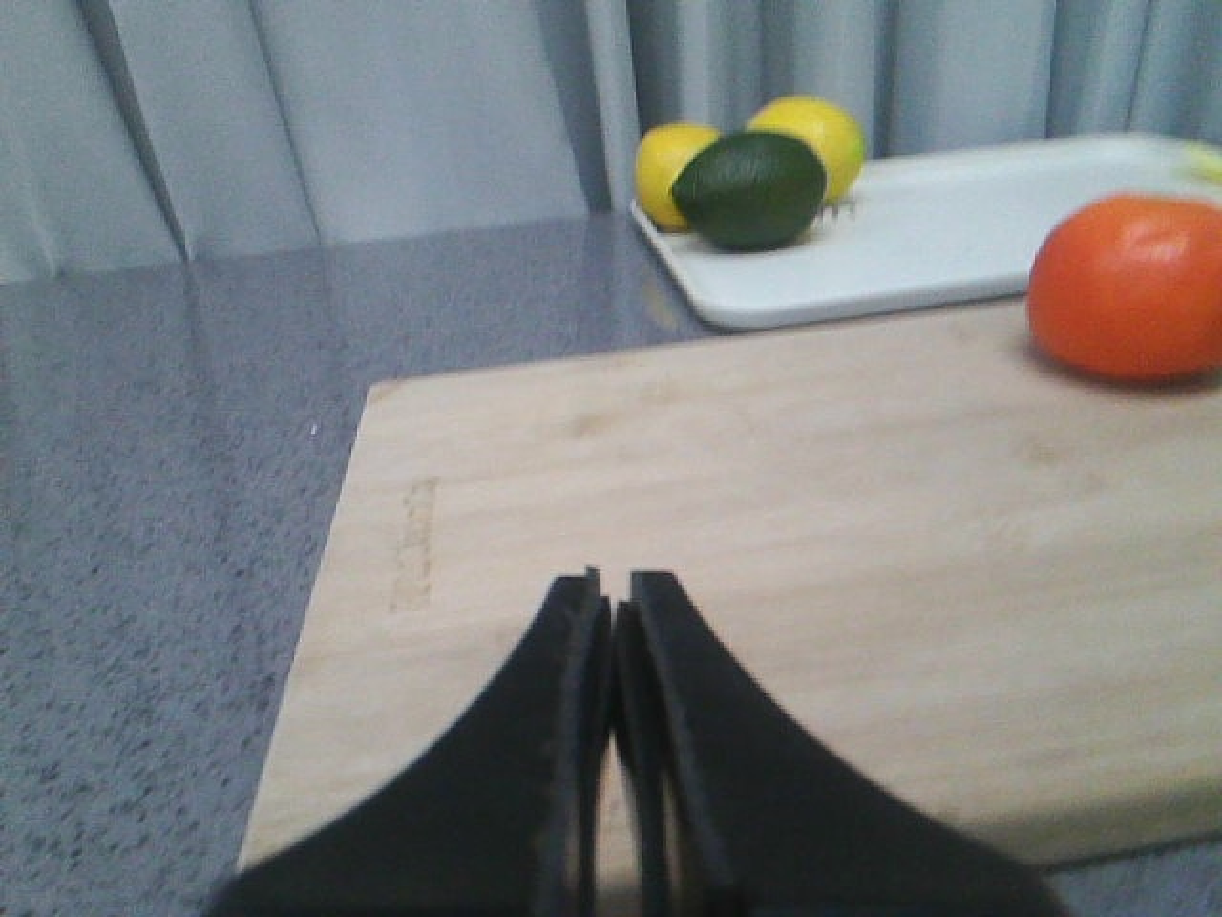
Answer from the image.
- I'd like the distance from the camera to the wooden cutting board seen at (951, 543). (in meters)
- 0.240 meters
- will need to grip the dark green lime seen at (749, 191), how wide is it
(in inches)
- 2.8 inches
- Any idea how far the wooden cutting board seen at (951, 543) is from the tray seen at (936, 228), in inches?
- 14.1 inches
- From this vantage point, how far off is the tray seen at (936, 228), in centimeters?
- 55.3 centimeters
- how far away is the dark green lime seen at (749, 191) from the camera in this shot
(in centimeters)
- 50.7 centimeters
